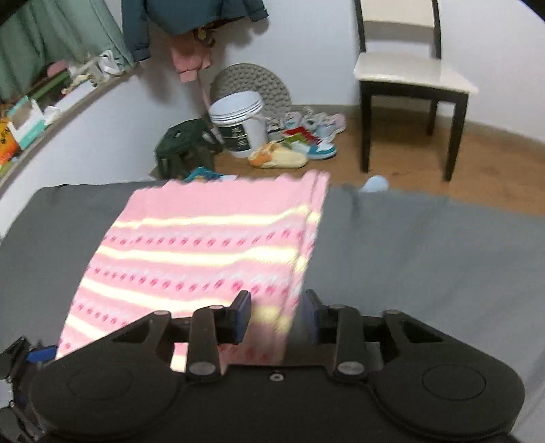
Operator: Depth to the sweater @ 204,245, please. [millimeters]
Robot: Roughly 223 mm
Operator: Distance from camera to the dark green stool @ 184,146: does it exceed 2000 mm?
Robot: No
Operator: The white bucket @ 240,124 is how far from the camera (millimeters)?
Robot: Roughly 1041 mm
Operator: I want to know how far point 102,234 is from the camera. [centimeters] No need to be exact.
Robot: Roughly 31 cm
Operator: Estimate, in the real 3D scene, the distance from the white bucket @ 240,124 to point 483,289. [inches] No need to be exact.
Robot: Roughly 43 in
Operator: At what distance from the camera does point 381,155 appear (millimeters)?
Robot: Roughly 1011 mm
